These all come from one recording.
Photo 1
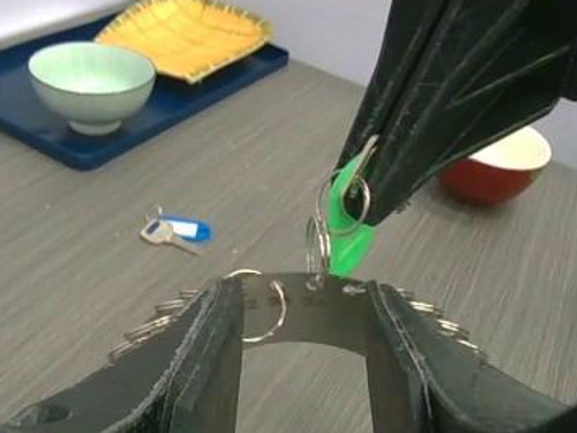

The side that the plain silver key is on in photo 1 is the left.
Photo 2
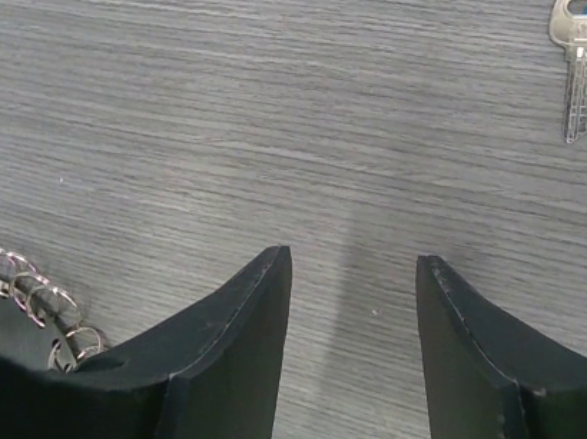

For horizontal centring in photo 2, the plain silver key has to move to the left.
